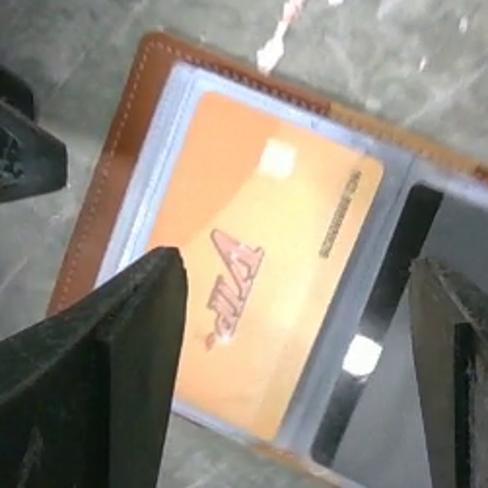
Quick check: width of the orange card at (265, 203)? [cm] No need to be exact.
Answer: 6cm
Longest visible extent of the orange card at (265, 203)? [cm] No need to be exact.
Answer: 9cm
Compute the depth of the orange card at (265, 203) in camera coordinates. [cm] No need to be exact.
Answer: 22cm
